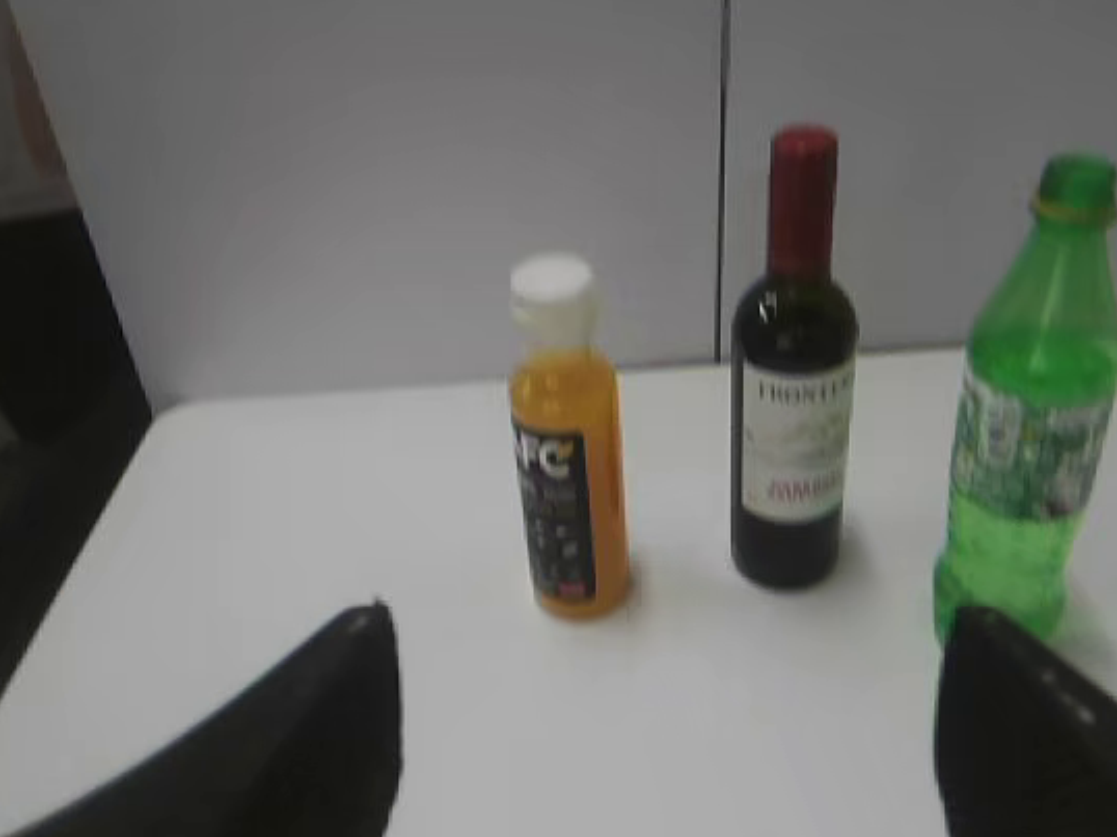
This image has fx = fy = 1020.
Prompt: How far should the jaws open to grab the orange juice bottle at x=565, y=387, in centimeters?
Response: 5.2 cm wide.

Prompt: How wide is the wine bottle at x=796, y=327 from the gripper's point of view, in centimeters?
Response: Maybe 5.7 cm.

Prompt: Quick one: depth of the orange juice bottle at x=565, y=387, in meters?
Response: The orange juice bottle at x=565, y=387 sits about 0.479 m away.

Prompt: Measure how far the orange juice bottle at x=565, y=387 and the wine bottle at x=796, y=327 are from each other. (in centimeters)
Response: Just about 11.1 cm.

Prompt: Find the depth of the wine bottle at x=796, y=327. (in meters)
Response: Around 0.468 m.

